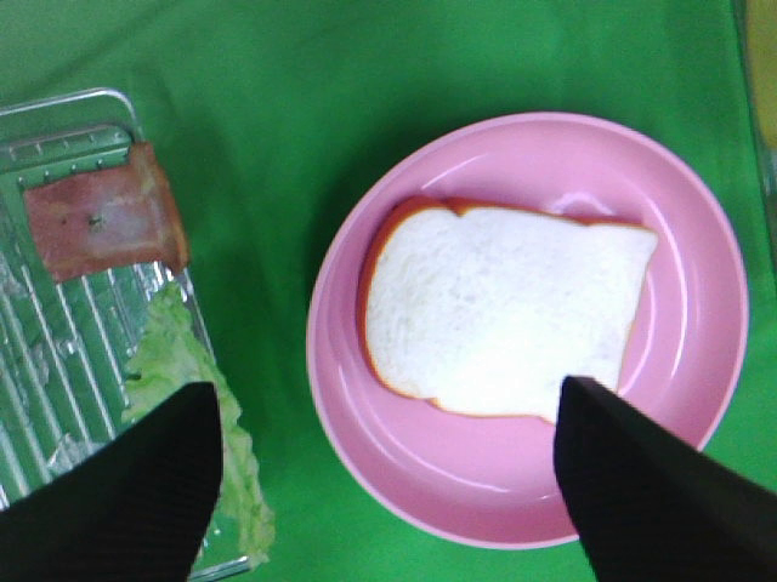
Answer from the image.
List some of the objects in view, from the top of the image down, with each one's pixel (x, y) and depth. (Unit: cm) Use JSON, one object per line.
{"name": "yellow object", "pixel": [765, 127], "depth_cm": 30.3}
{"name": "brown meat slice", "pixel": [100, 220], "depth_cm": 26.1}
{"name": "white bread slice", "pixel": [474, 309], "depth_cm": 27.0}
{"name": "green lettuce leaf", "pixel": [168, 357], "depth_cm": 26.6}
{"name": "pink plate", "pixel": [491, 483], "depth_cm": 30.2}

